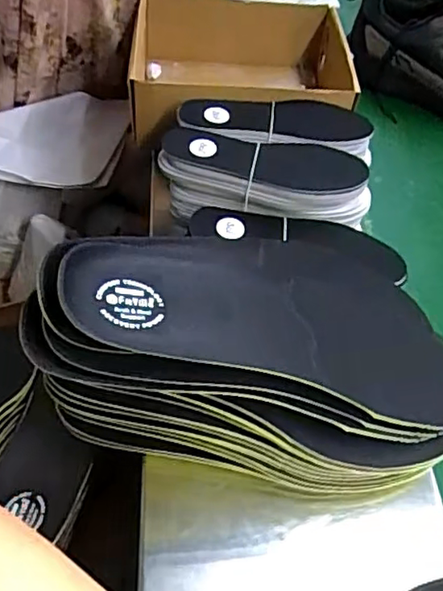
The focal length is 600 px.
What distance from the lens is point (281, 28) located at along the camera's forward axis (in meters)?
0.822

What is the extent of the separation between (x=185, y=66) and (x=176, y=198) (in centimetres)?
31.6

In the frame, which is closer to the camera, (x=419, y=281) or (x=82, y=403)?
(x=82, y=403)

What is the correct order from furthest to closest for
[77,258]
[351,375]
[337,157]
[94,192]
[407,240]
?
[94,192] → [407,240] → [337,157] → [351,375] → [77,258]

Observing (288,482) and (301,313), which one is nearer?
(301,313)

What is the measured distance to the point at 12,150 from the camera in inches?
40.74

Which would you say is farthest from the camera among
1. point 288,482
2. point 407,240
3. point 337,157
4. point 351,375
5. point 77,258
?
point 407,240

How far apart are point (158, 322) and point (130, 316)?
0.057 ft

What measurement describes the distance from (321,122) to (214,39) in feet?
0.939

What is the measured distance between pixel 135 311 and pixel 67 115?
36.57 inches

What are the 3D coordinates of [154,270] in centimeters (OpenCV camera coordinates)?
(-4.3, -1.7, 38.5)

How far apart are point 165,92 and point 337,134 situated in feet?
0.646

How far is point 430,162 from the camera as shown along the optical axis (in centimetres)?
81.0

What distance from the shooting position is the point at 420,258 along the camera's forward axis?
0.701 m

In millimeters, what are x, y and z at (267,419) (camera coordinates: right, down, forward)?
(30, 82, 405)

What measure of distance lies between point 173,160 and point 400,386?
0.324m

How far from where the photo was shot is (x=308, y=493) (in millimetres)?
495

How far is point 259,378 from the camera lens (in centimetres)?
37.5

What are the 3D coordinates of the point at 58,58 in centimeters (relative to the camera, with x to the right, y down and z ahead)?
(-30.3, -44.0, 107.3)

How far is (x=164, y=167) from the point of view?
61.8 centimetres

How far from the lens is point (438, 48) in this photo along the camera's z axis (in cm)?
82.2

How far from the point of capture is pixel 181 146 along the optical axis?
602mm
